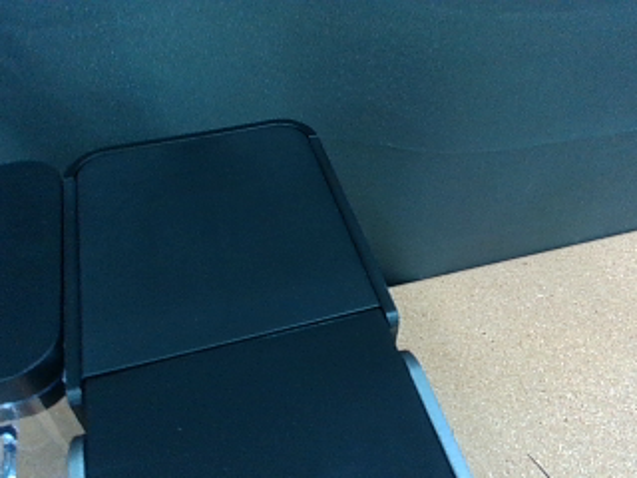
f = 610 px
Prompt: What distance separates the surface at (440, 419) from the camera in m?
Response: 0.202 meters

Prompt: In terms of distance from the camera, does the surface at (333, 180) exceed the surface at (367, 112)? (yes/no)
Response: no

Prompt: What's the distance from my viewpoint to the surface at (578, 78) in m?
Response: 0.446 meters

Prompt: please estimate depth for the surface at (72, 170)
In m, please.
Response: 0.282 meters

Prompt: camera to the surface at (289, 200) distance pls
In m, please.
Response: 0.271 meters

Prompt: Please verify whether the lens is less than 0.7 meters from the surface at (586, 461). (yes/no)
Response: yes

